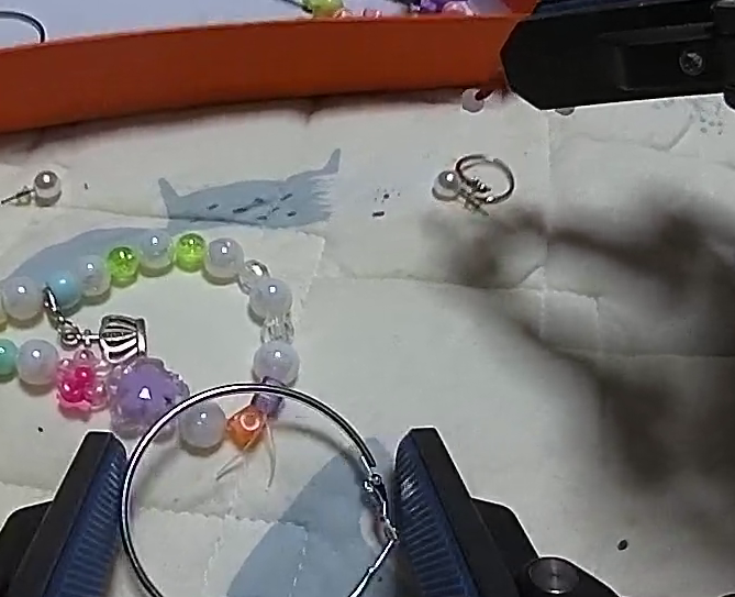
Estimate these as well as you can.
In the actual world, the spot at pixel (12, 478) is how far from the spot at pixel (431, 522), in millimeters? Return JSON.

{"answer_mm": 83}

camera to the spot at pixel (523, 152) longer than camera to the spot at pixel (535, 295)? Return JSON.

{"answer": true}

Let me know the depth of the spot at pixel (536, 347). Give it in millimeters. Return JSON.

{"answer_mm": 161}

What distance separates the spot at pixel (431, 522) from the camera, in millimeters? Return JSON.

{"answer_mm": 103}

